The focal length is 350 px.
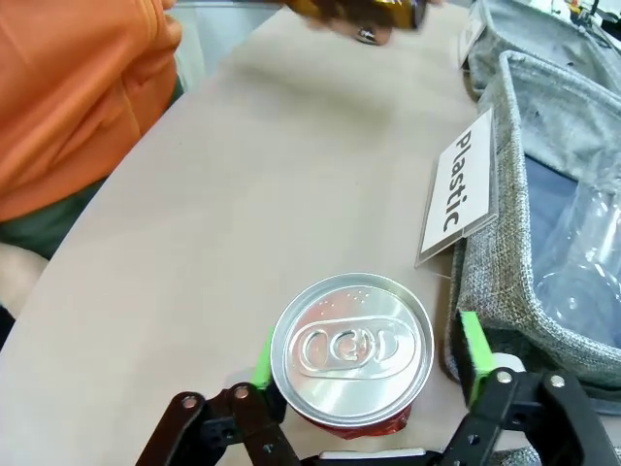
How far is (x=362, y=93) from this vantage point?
0.373m

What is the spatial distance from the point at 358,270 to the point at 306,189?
85 millimetres

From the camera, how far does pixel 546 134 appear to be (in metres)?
0.302

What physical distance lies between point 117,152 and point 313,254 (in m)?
0.241

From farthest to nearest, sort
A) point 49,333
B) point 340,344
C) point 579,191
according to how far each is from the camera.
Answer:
point 579,191 > point 49,333 > point 340,344

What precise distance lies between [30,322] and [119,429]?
0.413ft

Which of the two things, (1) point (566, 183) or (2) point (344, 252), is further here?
(1) point (566, 183)

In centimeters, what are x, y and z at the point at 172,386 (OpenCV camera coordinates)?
(-9.0, 9.6, 20.3)

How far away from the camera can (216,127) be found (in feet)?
1.111

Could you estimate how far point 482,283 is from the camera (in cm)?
17.0

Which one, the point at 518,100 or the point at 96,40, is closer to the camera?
the point at 96,40

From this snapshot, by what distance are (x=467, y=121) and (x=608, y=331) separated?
0.262 metres

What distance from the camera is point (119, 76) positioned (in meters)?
0.284

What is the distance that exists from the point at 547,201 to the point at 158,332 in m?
0.355

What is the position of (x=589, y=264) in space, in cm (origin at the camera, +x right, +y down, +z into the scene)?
(25.2, 2.4, 24.7)

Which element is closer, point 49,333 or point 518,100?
point 49,333

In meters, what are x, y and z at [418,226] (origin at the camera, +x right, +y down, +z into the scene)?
(0.087, -0.009, 0.274)

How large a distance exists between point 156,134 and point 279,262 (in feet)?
0.675

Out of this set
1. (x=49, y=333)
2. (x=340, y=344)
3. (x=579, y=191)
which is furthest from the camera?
(x=579, y=191)

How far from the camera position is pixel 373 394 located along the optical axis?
0.095 metres

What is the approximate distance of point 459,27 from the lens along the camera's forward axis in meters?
0.511

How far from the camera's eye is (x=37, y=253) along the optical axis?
311 millimetres

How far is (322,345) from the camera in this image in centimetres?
10.7
